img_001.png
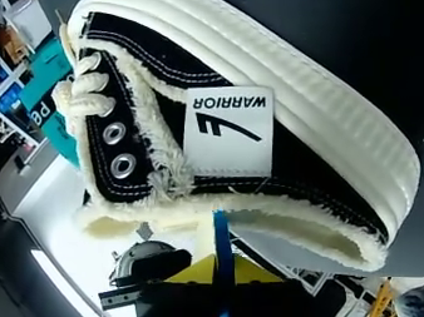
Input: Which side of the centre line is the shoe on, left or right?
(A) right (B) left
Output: B
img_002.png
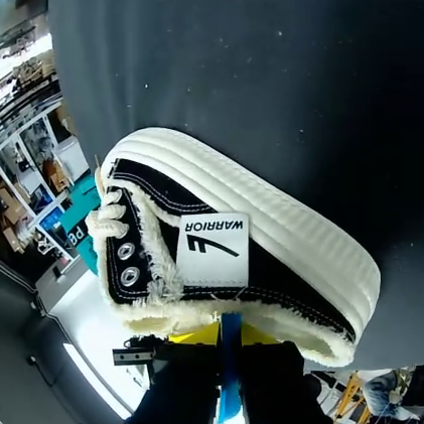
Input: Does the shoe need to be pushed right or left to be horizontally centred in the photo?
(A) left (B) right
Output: A
